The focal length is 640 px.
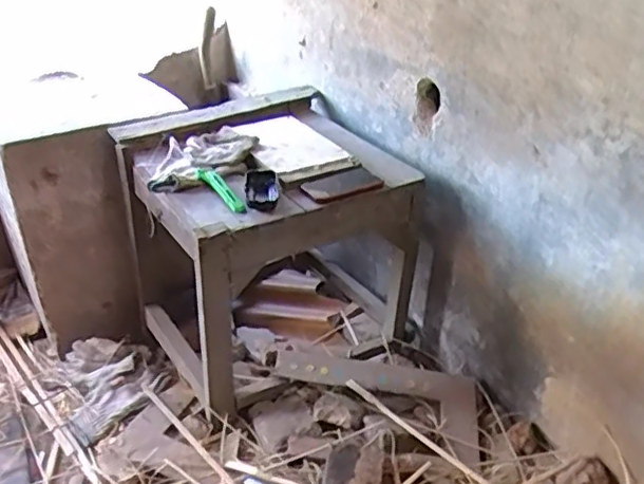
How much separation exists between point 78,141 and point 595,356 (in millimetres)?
995

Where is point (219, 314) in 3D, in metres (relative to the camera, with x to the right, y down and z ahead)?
(-0.171, 0.120, 1.057)

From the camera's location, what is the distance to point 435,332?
4.378 feet

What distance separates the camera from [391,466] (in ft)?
3.496

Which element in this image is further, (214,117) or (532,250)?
(214,117)

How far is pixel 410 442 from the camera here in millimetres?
1104

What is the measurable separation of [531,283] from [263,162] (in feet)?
1.640

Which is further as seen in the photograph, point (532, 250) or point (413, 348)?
point (413, 348)

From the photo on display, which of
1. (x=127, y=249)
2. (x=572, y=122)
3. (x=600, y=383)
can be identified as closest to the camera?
(x=572, y=122)

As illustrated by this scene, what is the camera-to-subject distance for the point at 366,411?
46.45 inches

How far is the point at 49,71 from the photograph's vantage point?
1520 mm

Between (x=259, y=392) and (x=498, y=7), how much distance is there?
2.545 feet

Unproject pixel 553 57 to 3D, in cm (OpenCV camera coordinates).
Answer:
(33.2, -26.4, 91.3)

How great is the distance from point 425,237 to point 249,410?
47.0cm

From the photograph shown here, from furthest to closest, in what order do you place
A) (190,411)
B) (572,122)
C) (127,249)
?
(127,249), (190,411), (572,122)

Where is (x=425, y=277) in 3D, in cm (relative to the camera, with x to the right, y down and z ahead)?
(20.8, 7.1, 127.8)

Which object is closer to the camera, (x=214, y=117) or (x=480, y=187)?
(x=480, y=187)

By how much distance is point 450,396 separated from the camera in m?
1.188

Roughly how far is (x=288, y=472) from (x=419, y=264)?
1.535 ft

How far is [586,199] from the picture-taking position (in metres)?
0.929

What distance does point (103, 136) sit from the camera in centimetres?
124.7

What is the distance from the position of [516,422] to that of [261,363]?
1.672ft

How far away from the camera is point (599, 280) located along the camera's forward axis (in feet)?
3.139
